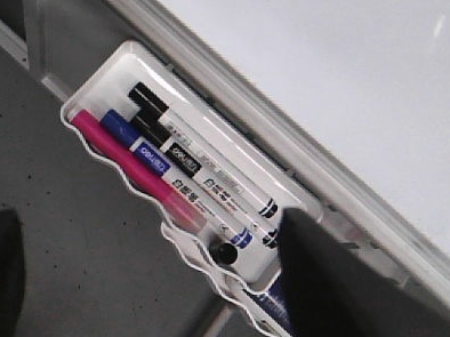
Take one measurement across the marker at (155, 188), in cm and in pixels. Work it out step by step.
Actual size ≈ 12.6 cm
Endpoints: (76, 115), (200, 230)
Size in the image = √((200 - 76)² + (230 - 115)²) = 169 px
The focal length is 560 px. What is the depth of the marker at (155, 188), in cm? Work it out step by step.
Distance = focal length · actual size / size in the image = 560 · 12.6 / 169 = 41.8 cm
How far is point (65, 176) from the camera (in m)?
1.05
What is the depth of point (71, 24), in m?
0.50
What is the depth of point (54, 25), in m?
0.53
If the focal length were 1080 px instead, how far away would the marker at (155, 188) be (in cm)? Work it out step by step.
Distance = focal length · actual size / size in the image = 1080 · 12.6 / 169 = 80.5 cm
